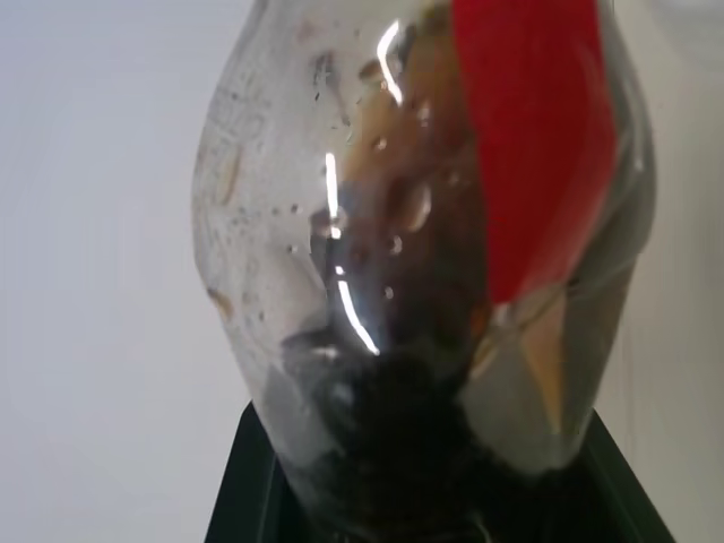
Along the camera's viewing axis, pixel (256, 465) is 6 cm out.
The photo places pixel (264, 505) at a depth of 6 cm.
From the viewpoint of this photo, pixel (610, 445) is 7 cm away.
